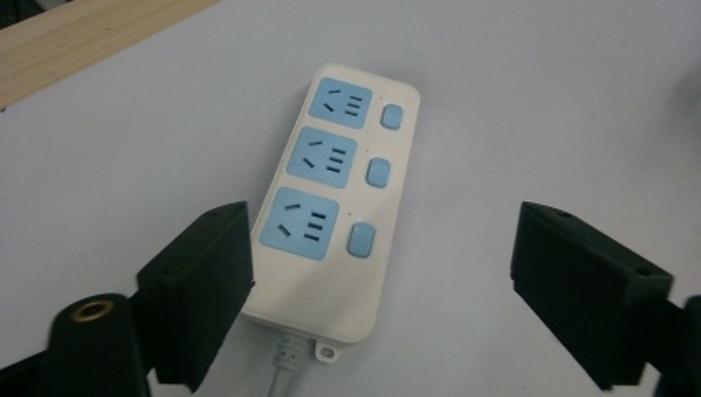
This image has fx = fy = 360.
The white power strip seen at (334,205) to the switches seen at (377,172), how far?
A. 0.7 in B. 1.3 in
B

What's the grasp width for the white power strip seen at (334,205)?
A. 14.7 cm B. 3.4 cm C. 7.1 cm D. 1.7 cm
C

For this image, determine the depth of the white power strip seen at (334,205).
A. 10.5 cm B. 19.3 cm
B

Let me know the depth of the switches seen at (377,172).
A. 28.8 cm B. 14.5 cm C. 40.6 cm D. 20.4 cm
D

